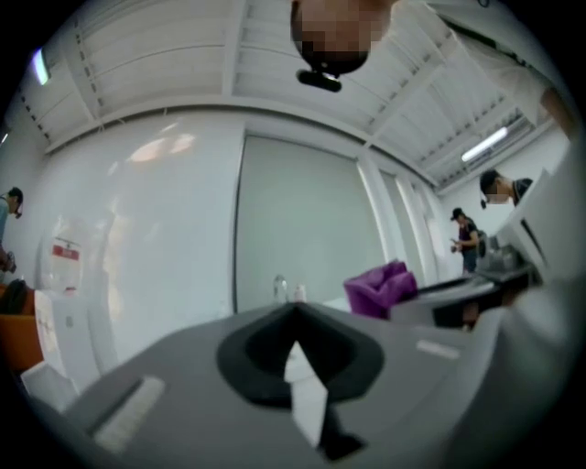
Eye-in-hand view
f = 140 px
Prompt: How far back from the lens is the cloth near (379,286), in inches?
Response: Looks like 4.6 in.

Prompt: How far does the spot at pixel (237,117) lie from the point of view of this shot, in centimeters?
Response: It's roughly 110.7 cm from the lens.

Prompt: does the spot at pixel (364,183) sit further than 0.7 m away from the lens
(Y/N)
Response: Y

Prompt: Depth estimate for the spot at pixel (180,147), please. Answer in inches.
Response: Roughly 33.0 in from the viewpoint.

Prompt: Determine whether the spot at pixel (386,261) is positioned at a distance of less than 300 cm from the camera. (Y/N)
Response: Y

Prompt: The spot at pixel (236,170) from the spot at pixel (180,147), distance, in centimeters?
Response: Best guess: 56.5 cm.

